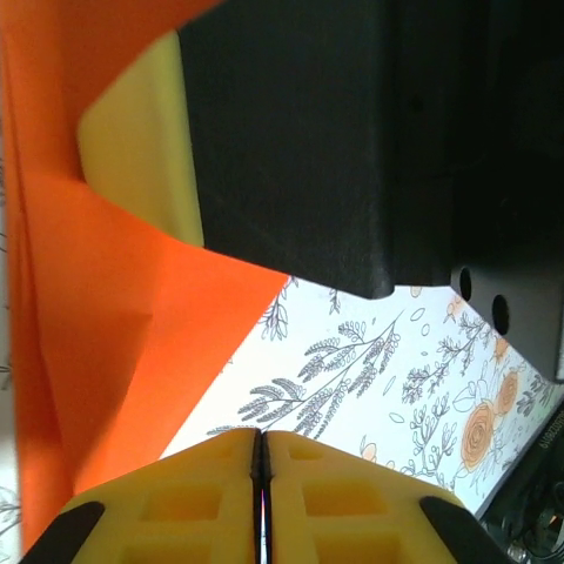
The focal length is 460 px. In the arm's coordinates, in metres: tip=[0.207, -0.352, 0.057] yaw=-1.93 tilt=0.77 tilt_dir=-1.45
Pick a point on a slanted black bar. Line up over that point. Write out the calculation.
Slanted black bar: pixel (539, 438)
Spot straight below the gripper: (162, 395)
Offset right in the image ≈ 0.302 m
Offset up in the image ≈ -0.113 m
Image right, in the arm's axes = (cos(yaw), sin(yaw)) = (cos(-1.93), sin(-1.93)) = (-0.352, -0.936)
Image up, in the arm's axes = (-sin(yaw), cos(yaw)) = (0.936, -0.352)
Move = offset right · image right + offset up · image up = 0.302 · (-0.352, -0.936) + (-0.113) · (0.936, -0.352) = (-0.212, -0.243) m
Goal = tip + move = (0.207, -0.352) + (-0.212, -0.243) = (-0.005, -0.595) m
Length of the move = √((-0.212)² + (-0.243)²) = 0.322 m
Lined up to begin with (within 0.02 m)? 0.322 ≥ 0.02, so no
